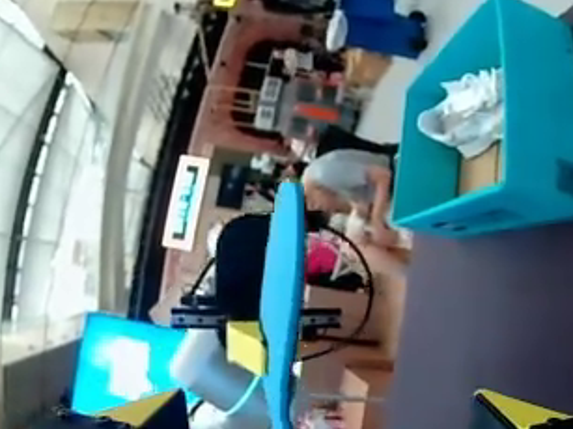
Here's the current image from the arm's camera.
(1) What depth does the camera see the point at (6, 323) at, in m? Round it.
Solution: 4.62 m
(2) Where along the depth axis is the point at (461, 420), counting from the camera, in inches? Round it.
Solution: 22 in
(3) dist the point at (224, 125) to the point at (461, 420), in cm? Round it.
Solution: 688 cm
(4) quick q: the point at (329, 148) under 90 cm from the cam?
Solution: no
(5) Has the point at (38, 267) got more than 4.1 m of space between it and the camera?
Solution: yes
